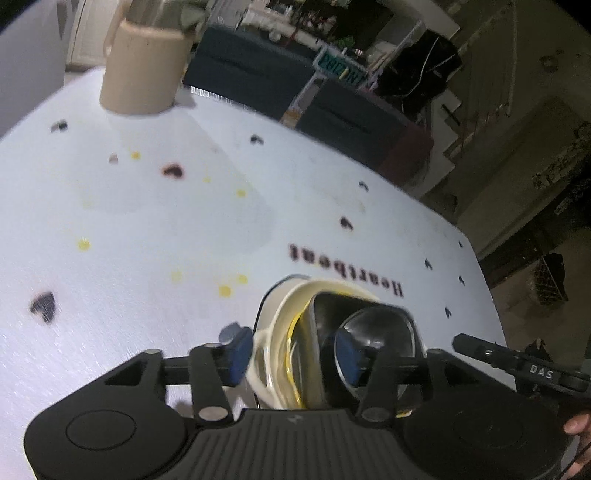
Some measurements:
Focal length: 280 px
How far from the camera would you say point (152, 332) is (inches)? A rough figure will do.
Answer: 8 inches
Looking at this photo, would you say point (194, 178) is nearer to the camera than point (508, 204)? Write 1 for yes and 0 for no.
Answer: 1
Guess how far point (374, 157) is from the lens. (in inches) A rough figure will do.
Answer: 39 inches
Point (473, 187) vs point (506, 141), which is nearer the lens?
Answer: Point (506, 141)
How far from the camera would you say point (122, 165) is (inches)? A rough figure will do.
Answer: 11 inches
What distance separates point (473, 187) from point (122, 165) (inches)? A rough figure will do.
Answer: 130 inches
